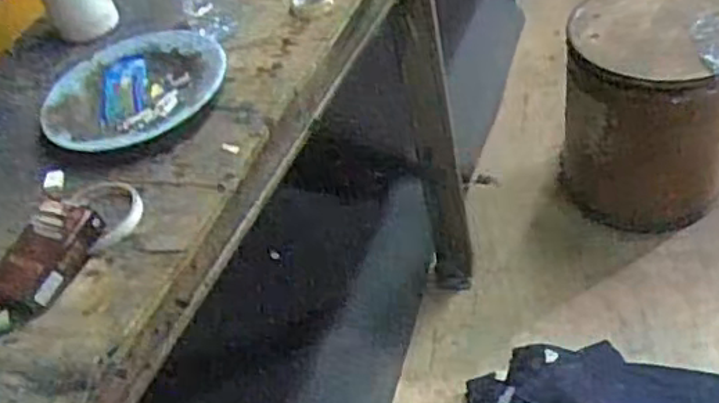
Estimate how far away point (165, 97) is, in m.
0.834
